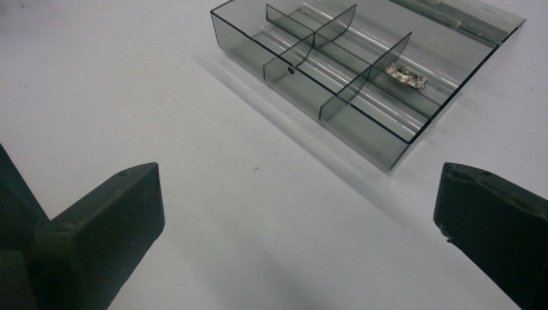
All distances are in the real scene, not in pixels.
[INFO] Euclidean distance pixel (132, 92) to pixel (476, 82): 30 cm
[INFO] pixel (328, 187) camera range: 19 cm
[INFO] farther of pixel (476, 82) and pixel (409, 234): Pixel (476, 82)
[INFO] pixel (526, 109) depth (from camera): 23 cm
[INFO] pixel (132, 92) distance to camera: 24 cm
